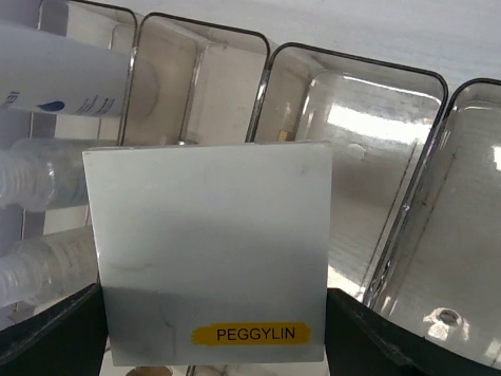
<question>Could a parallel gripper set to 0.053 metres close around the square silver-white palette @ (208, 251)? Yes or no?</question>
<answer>No.</answer>
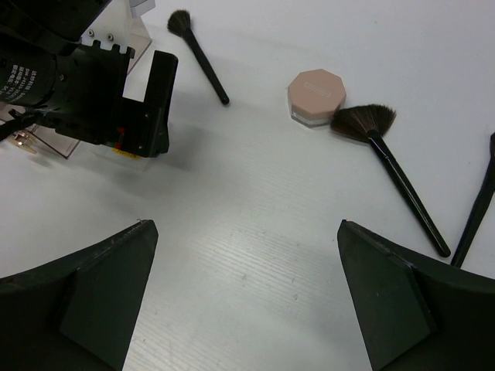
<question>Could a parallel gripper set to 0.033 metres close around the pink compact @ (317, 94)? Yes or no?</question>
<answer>No.</answer>
